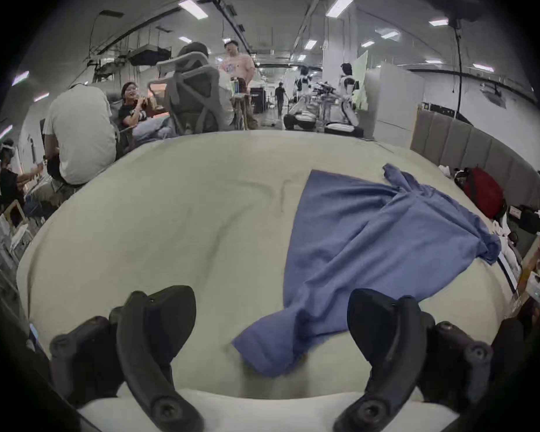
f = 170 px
closer to camera (point x=264, y=84 vs point x=211, y=215):
Point x=211, y=215
point x=280, y=331 compared to point x=228, y=216, nearer:
Point x=280, y=331
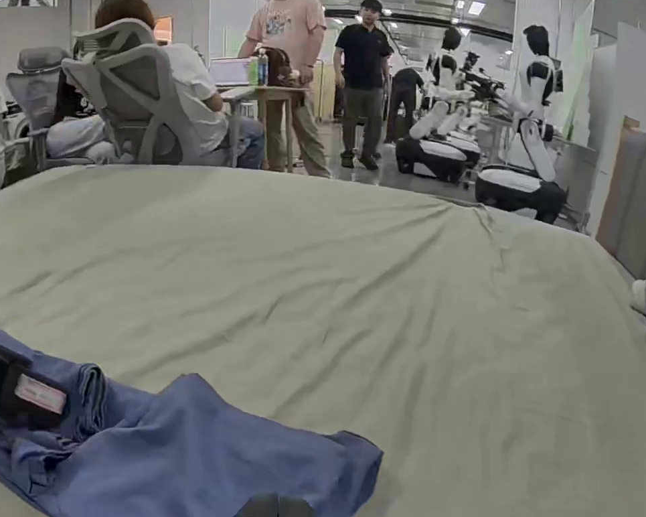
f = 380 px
closer to camera (point x=149, y=369 vs point x=23, y=468):
Point x=23, y=468
point x=158, y=107 compared to point x=478, y=232, nearer:
Point x=478, y=232
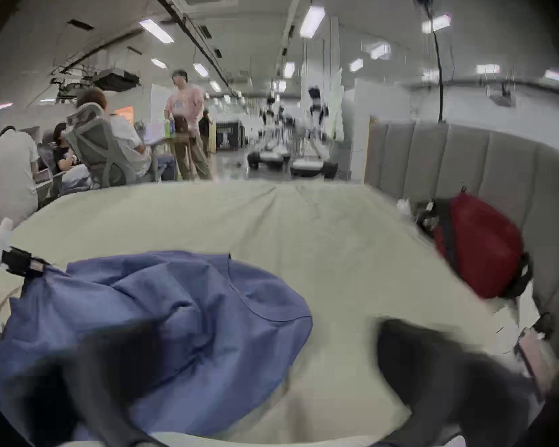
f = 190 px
closer to camera (point x=404, y=136 vs point x=378, y=80):
Point x=404, y=136
point x=342, y=354 compared to point x=114, y=249, nearer:
Point x=342, y=354
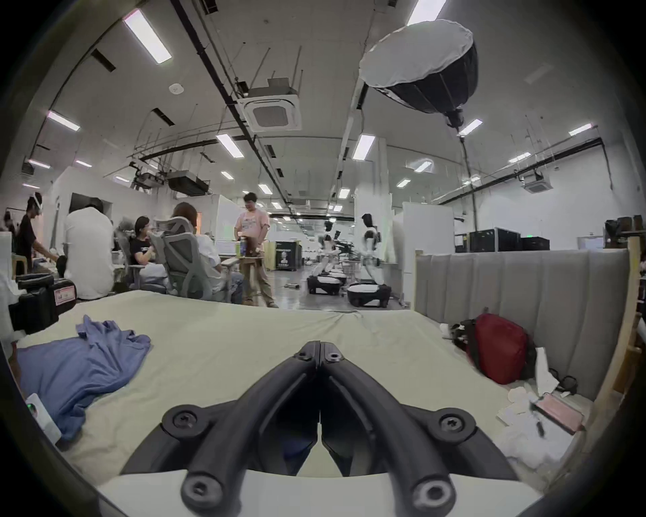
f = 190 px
closer to camera (point x=412, y=227 vs point x=398, y=106):
Point x=412, y=227
point x=206, y=149 compared to point x=253, y=226, nearer:
Point x=253, y=226
